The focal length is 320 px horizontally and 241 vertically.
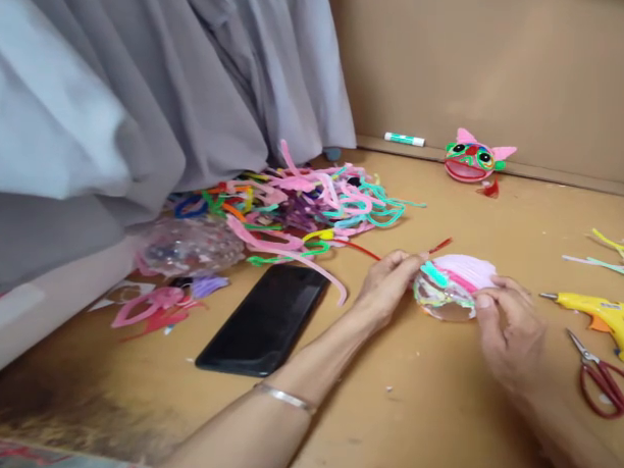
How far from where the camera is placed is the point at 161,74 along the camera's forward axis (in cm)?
35.1

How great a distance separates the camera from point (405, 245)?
49.0cm

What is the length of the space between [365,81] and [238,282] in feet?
2.067

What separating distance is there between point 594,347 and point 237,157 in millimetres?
561

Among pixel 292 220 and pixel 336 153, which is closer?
pixel 292 220

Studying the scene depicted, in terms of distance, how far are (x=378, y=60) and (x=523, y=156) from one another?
1.402 ft

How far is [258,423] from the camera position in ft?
0.885

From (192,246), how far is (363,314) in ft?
0.748

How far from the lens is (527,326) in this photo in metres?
0.234

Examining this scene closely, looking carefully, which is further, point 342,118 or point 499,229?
point 342,118

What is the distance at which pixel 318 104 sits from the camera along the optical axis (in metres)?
0.595

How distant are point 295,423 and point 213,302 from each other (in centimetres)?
21.4

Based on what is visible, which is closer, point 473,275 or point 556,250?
point 473,275

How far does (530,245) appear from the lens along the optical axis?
0.459 metres

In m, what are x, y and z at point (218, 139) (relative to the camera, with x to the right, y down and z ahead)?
(-0.101, -0.149, 0.447)

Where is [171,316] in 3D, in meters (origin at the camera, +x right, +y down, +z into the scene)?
(-0.147, 0.125, 0.443)

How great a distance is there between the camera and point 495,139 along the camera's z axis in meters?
0.664

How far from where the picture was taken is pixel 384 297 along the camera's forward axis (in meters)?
0.318

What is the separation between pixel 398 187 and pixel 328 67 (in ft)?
0.938

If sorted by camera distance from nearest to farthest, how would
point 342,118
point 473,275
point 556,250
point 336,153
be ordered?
1. point 473,275
2. point 556,250
3. point 342,118
4. point 336,153

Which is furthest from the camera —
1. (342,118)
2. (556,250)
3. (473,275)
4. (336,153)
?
(336,153)

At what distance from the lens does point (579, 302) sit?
1.097 ft

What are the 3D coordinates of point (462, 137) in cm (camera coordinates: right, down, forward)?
(29.8, -26.6, 59.9)
